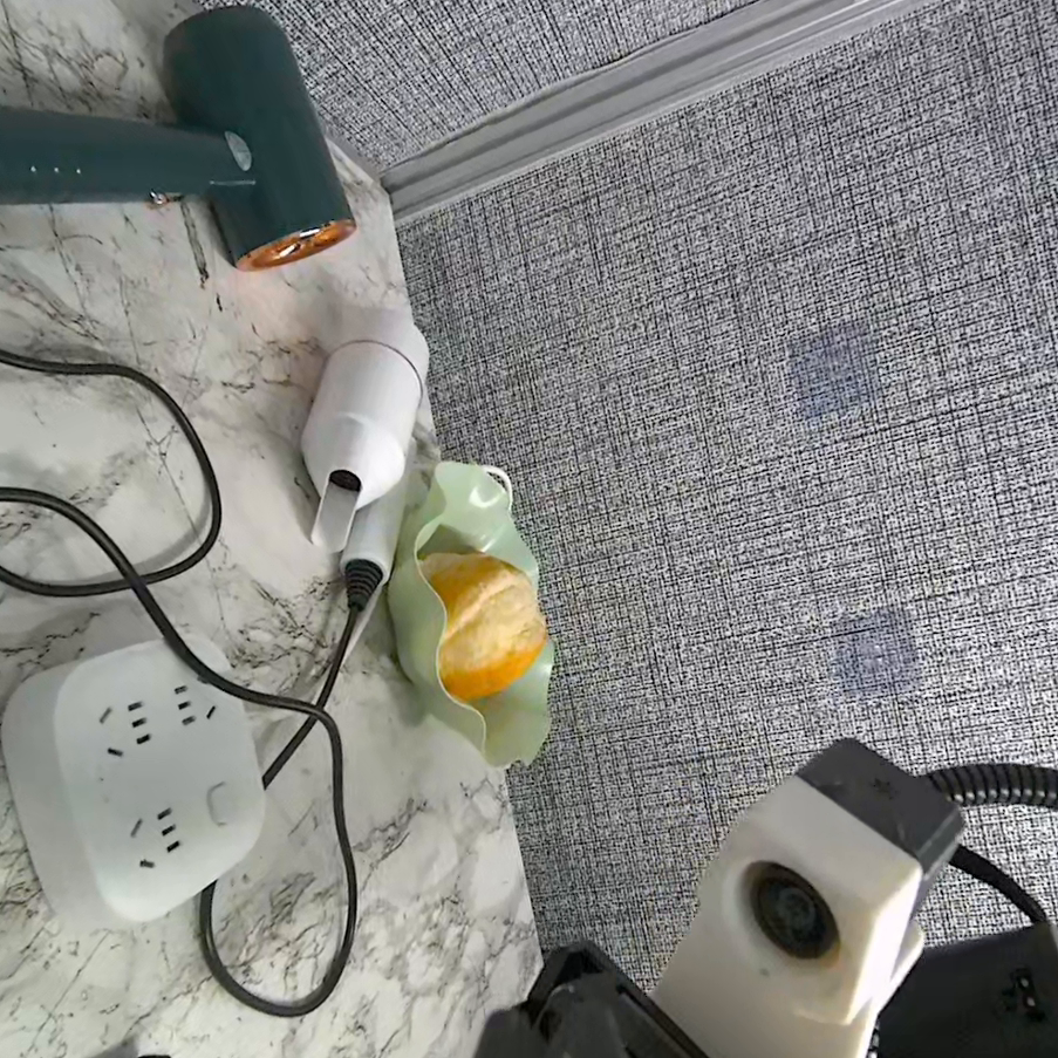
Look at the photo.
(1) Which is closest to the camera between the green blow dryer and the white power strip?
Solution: white power strip
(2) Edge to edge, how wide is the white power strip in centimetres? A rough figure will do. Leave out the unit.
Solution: 10
